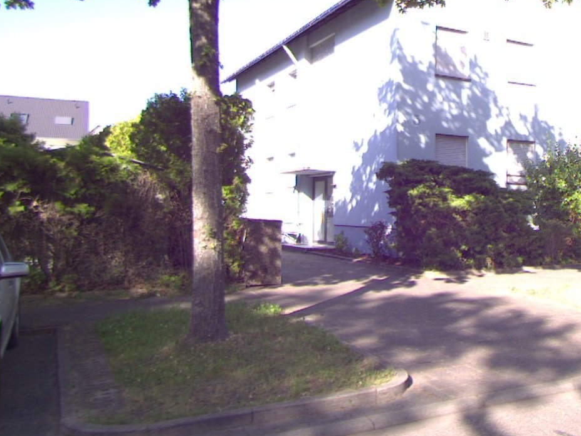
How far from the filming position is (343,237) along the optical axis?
57.6ft

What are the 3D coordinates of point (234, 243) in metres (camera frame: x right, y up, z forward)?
(-0.89, -0.39, 10.76)

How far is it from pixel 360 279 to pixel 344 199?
22.1ft

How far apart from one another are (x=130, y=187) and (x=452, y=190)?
21.2ft

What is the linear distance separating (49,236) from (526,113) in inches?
496

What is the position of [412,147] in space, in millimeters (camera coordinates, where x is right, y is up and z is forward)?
(3069, 1724, 15358)

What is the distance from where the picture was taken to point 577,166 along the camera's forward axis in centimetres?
1525

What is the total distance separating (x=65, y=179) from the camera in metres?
9.90

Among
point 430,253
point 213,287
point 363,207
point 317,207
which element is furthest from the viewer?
point 317,207

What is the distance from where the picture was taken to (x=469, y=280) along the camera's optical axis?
36.7 feet

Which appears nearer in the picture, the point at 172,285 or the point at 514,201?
the point at 172,285

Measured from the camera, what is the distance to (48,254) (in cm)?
1007

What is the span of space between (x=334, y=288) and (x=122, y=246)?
341cm

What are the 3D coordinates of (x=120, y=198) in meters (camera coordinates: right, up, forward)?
(-2.63, 0.31, 10.51)

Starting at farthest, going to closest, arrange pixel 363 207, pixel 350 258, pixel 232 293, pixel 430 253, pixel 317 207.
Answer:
pixel 317 207 → pixel 363 207 → pixel 350 258 → pixel 430 253 → pixel 232 293

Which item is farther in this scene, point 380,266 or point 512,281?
point 380,266

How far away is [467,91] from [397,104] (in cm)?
226

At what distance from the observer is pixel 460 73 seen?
16.0 metres

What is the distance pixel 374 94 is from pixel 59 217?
879cm

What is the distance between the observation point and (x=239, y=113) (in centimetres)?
1124

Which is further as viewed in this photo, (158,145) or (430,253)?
(430,253)

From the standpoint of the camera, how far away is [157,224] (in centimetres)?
1139

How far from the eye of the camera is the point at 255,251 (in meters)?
11.1
